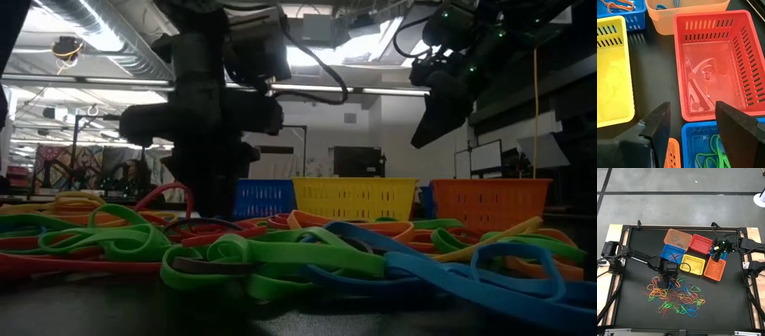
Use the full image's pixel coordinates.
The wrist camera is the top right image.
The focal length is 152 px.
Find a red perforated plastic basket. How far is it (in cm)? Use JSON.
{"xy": [752, 60], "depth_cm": 21.5}
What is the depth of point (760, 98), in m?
0.200
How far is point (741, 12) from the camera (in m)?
0.221
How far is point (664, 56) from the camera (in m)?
0.262
